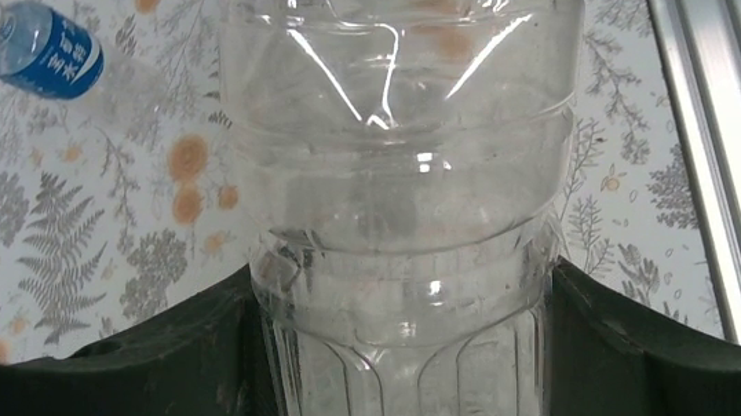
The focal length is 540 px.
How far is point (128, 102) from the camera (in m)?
0.464
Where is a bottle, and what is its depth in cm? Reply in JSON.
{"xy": [33, 48], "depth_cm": 36.3}
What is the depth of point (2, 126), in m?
0.529
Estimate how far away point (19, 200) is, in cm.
49.9
